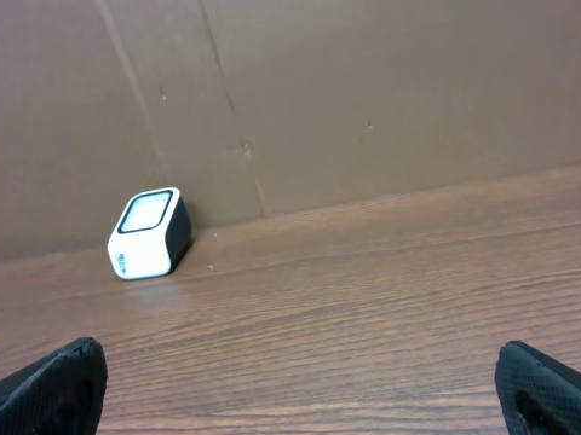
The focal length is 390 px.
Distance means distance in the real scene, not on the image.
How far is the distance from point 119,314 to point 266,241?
0.701ft

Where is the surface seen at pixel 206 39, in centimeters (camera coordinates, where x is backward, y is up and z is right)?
(-55.1, 24.9, -11.6)

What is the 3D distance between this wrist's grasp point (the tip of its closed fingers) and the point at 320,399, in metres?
0.24

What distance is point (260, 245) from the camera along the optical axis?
57.0 centimetres

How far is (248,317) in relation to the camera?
1.397 ft

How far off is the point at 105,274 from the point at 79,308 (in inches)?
3.18

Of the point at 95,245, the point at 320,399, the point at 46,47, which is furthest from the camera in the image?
the point at 95,245

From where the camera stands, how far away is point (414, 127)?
0.56m

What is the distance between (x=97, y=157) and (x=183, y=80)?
207 mm

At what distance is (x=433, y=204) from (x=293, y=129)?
233mm

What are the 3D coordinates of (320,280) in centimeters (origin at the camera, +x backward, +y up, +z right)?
(-45.3, -7.3, 3.5)

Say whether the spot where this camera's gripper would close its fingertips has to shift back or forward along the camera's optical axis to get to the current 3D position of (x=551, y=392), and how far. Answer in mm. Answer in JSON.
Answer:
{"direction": "back", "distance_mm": 23}

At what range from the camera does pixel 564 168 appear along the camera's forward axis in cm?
54.9

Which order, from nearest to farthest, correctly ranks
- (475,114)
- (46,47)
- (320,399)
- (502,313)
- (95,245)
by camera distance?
(320,399) < (502,313) < (475,114) < (46,47) < (95,245)

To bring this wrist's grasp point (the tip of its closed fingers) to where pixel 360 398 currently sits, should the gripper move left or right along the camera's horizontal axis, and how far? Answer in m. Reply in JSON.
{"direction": "right", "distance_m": 0.049}

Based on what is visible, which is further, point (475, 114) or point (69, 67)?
point (69, 67)

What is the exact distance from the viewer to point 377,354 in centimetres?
33.2

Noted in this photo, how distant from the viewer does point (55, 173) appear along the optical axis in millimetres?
686

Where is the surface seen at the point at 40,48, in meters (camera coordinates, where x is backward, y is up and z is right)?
(-0.591, 0.249, -0.367)

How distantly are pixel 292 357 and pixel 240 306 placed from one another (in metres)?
0.11

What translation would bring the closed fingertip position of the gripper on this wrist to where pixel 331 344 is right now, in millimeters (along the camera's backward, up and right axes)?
(-262, -82, 33)

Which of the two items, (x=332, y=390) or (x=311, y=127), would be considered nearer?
(x=332, y=390)

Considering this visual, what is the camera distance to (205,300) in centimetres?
47.7

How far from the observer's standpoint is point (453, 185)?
23.27 inches

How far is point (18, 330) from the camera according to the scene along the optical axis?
0.53 metres

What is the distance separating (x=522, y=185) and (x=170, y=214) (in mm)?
501
